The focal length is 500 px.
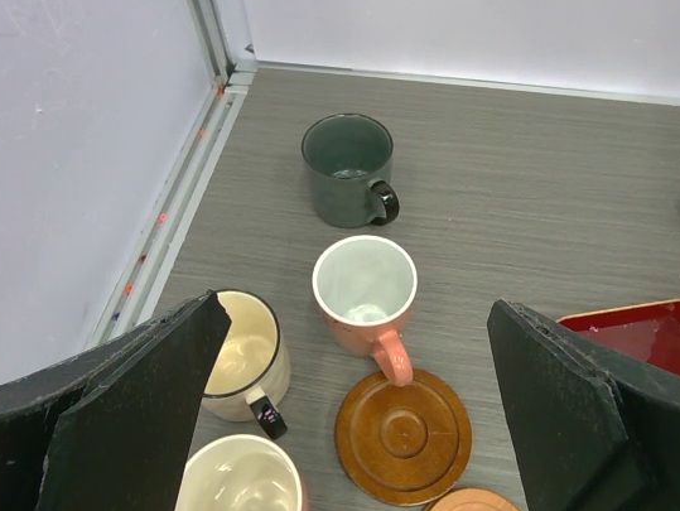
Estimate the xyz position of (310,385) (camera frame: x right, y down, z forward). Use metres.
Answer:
(-0.025, 0.116, 0.443)

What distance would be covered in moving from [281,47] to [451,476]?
1.911 feet

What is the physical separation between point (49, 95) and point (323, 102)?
1.043 ft

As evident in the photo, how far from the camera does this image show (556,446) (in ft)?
0.329

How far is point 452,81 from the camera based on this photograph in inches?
26.19

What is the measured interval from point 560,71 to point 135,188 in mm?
556

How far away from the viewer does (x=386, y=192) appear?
45.8 cm

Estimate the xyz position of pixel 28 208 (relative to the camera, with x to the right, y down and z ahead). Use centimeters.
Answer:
(-26.1, -3.9, 42.6)

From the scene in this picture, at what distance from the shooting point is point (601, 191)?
542 mm

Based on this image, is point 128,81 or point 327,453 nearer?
point 327,453

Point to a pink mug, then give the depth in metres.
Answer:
[365,289], 0.449 metres

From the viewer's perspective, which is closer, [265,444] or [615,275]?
[265,444]

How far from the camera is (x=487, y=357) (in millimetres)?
446

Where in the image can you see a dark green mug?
(347, 169)

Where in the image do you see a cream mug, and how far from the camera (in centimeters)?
[244, 350], 44.9 centimeters

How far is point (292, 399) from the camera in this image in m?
0.438

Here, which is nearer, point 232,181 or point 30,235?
point 30,235

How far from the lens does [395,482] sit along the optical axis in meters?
0.380

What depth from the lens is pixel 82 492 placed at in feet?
0.263

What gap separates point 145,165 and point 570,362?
576mm
